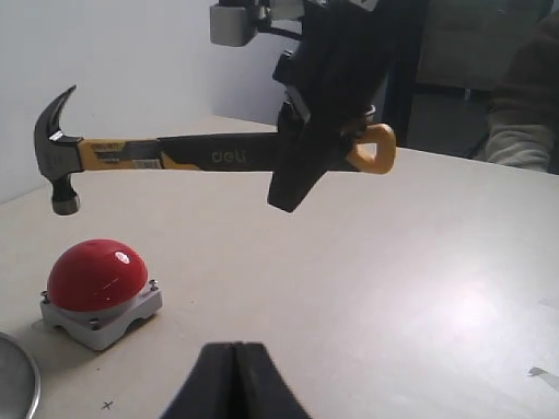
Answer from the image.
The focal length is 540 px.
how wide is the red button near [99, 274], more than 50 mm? yes
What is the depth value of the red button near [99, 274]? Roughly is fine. about 481 mm
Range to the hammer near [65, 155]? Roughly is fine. about 428 mm
